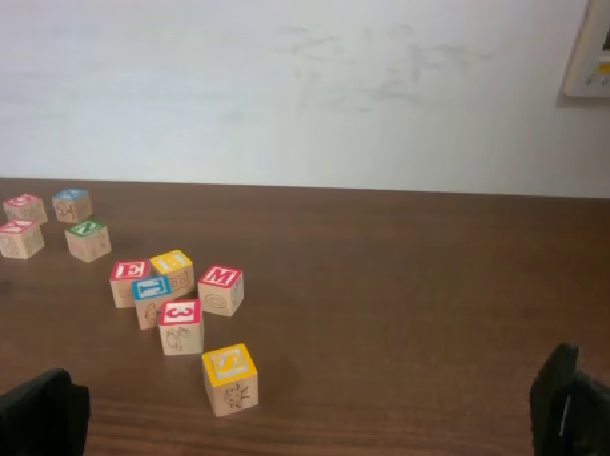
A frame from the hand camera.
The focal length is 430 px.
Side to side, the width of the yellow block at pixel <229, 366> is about three centimetres.
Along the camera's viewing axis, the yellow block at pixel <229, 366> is twenty-nine centimetres out.
